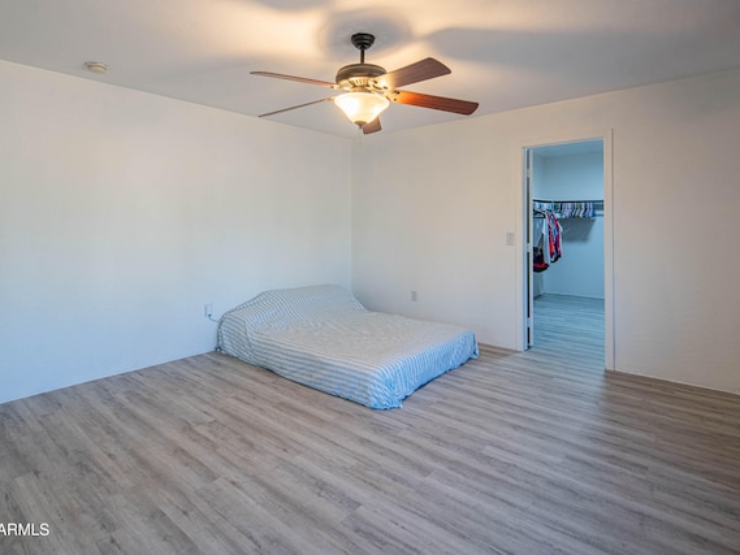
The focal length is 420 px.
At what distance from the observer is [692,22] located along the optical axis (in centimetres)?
241

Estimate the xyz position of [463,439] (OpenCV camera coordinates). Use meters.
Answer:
(0.58, 1.00, 2.59)

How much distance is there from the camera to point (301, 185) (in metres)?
5.17

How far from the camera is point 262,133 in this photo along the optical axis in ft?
15.4

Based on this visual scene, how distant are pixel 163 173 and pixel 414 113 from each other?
2.54 meters

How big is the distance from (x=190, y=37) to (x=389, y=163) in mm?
3035

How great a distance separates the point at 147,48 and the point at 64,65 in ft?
2.78

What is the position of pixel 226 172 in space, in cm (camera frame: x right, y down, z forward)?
(-149, -110, 442)

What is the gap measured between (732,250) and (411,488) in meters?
3.05

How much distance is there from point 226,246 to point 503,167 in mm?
3023

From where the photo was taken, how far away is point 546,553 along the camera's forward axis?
1.68 meters

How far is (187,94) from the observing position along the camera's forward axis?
3.80 m

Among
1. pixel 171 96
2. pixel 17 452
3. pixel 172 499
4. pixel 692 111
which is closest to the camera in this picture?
pixel 172 499

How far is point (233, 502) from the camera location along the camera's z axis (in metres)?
2.02

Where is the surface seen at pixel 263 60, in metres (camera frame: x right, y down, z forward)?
(-0.75, -1.52, 2.96)

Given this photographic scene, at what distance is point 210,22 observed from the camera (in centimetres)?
244

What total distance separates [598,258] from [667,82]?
442 cm

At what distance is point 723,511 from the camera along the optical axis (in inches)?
75.1

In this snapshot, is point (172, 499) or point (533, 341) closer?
point (172, 499)

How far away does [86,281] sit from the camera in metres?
3.53

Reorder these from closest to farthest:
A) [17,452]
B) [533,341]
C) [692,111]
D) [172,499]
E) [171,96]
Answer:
1. [172,499]
2. [17,452]
3. [692,111]
4. [171,96]
5. [533,341]

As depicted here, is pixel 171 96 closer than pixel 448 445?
No

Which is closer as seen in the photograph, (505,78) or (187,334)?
(505,78)
